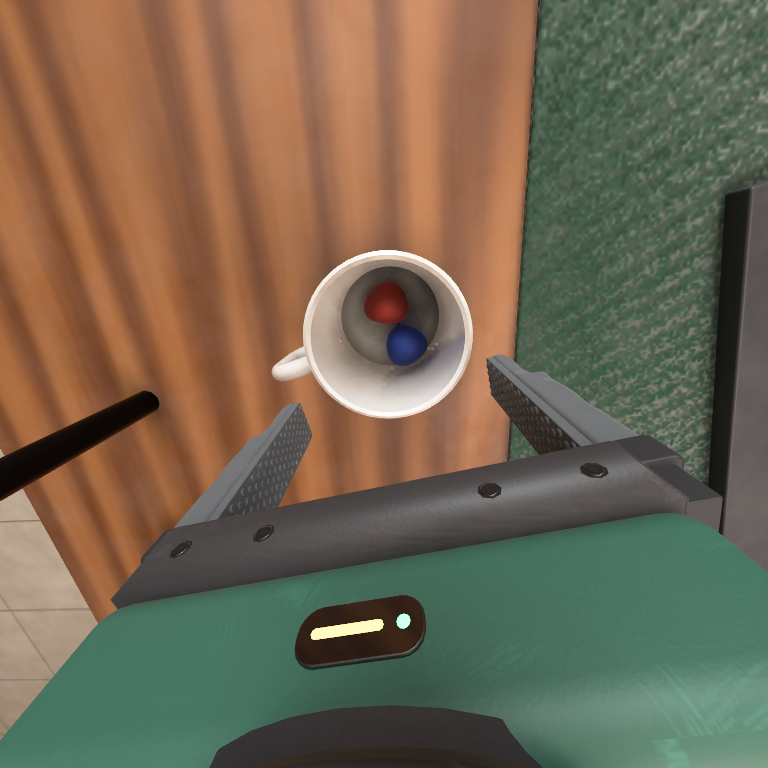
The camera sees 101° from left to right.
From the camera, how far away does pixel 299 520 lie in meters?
0.071

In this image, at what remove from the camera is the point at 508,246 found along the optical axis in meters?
0.235

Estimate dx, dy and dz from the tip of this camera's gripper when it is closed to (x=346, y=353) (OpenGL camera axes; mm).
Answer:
(-35, 32, -51)

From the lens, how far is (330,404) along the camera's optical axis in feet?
0.932

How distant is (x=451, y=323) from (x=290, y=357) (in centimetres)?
11.1

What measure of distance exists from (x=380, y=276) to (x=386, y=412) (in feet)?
0.378

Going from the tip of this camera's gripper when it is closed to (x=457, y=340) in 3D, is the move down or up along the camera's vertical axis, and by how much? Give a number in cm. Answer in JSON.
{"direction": "up", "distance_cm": 3.4}

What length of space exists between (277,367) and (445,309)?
0.381 feet

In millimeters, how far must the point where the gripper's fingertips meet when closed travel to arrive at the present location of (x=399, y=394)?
18

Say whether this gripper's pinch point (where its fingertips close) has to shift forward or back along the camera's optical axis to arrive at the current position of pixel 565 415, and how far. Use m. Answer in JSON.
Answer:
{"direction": "back", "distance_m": 0.084}

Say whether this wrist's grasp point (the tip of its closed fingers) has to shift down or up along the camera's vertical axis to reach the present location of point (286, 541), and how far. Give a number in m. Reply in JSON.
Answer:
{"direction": "down", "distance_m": 0.024}

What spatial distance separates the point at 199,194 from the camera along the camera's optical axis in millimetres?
230

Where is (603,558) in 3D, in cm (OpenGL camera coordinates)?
(3.2, -2.5, -4.5)

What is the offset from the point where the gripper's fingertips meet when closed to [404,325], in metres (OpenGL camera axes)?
(0.009, 0.053, -0.052)

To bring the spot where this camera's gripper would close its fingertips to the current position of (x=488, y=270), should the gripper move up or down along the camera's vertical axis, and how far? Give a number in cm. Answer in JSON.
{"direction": "up", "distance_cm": 9.6}

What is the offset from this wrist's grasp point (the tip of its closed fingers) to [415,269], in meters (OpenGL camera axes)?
(0.013, 0.080, -0.009)

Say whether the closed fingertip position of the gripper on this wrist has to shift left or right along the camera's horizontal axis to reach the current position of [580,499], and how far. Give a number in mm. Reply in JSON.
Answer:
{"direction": "right", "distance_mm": 29}

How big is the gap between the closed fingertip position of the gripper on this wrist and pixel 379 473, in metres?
0.146

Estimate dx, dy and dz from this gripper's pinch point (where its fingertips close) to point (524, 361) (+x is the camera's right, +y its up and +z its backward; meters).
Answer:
(0.110, 0.027, -0.073)

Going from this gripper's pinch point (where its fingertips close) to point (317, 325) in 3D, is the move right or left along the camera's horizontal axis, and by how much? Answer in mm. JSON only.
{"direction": "left", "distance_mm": 44}
